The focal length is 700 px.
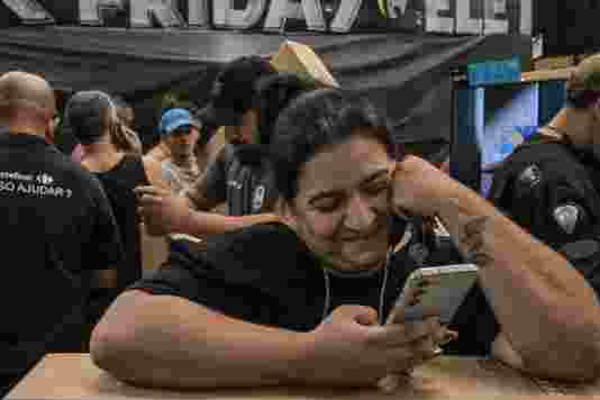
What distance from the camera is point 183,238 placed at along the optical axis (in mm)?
1279

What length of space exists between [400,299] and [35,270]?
1.44 metres

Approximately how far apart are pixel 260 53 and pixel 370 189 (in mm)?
4433

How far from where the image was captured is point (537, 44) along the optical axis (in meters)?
3.35

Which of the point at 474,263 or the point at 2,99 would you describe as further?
the point at 2,99

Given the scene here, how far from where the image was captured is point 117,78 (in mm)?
5023

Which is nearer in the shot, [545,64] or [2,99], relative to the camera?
[2,99]

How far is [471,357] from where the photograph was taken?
0.99m

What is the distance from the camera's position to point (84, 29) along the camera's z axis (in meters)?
4.92

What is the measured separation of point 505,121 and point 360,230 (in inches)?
98.2

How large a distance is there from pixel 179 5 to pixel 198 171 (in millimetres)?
1519

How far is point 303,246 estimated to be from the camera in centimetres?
106

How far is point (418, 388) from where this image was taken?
0.82 m

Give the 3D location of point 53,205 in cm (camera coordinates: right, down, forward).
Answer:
(-71, 1, 197)

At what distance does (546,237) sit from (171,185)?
2160 mm

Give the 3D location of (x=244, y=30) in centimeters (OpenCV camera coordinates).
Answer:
(-43, -128, 531)

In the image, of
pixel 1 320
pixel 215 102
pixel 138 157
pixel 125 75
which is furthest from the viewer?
pixel 125 75

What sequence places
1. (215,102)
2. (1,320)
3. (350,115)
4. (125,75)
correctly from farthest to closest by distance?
(125,75), (215,102), (1,320), (350,115)

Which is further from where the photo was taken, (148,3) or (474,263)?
(148,3)

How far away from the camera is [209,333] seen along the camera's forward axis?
0.83m

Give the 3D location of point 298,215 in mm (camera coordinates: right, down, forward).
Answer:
(-4, 23, 1055)

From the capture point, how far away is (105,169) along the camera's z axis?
3000mm

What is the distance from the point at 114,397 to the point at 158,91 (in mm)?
4574
